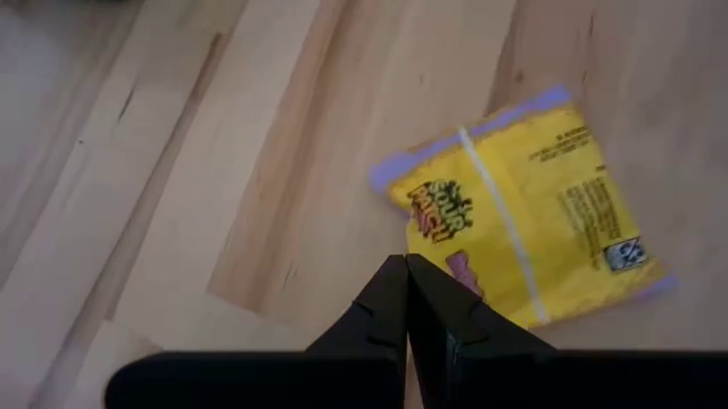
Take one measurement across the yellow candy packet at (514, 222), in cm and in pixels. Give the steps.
True size ≈ 7.8 cm
Edge pixels: (465, 127), (564, 317)
Size in the image = √((564 − 465)² + (317 − 127)²) = 214 px
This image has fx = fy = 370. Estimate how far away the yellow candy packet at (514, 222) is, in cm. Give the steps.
Distance = focal length × true size / size in the image = 370 × 7.8 / 214 = 13.5 cm
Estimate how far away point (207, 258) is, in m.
0.166
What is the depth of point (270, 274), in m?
0.157
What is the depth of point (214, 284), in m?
0.162
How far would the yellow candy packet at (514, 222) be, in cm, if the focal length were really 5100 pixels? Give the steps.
Distance = focal length × true size / size in the image = 5100 × 7.8 / 214 = 185.9 cm
